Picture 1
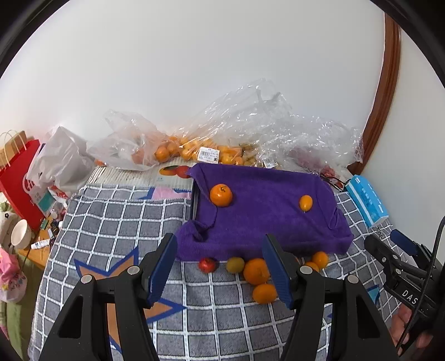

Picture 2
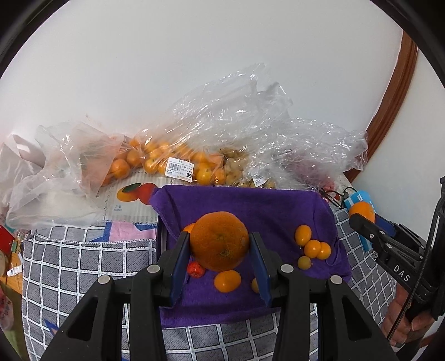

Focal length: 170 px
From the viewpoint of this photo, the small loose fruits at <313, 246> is 25 centimetres away.
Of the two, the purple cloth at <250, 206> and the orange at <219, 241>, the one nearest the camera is the orange.
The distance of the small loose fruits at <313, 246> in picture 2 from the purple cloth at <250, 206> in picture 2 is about 14 centimetres.
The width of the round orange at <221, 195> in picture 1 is 4 centimetres.
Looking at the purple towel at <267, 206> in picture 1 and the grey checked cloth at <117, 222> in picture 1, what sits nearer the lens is the grey checked cloth.
